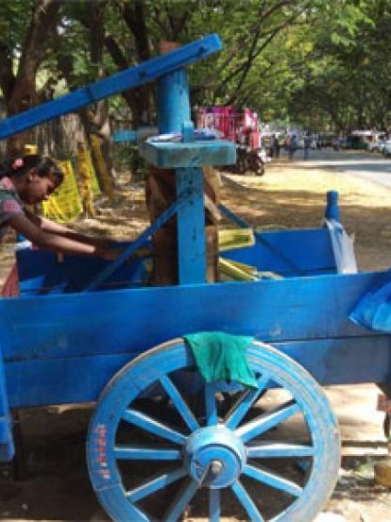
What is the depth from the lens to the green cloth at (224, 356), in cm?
243.2
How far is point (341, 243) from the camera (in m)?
3.623
